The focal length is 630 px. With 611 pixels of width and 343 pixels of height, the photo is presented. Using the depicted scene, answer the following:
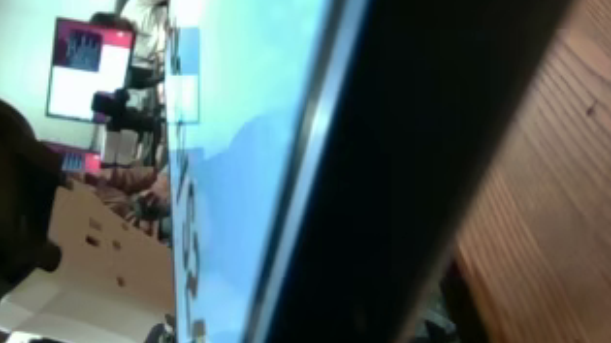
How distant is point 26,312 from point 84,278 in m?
0.03

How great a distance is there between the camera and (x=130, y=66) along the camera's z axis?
2.74 m

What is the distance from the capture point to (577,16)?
0.44m

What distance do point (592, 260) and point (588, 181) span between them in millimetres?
49

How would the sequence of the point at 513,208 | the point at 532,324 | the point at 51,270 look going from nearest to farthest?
1. the point at 51,270
2. the point at 532,324
3. the point at 513,208

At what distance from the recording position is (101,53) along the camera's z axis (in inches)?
106.61

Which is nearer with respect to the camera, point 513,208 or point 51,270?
point 51,270

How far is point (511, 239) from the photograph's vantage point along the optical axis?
479 millimetres

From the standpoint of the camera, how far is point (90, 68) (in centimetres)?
268.7

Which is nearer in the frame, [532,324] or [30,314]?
[30,314]

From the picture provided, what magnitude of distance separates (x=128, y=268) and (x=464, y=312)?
1.013ft

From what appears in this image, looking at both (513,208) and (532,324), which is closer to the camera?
(532,324)

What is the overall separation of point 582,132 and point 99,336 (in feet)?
1.06

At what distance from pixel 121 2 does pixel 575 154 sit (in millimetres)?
3933

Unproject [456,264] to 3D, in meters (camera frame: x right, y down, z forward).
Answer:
(0.120, 0.075, 0.539)

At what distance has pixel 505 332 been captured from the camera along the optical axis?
474 millimetres

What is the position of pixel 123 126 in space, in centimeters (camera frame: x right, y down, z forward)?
(-74.0, -18.0, 247.2)

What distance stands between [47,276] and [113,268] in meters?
0.04

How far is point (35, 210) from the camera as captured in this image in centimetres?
27.3

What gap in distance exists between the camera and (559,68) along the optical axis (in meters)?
0.45

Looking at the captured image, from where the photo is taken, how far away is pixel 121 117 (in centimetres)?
246.2

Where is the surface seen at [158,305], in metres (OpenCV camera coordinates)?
(-0.071, 0.064, 0.301)

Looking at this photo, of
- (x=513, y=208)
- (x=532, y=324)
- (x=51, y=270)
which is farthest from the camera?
(x=513, y=208)
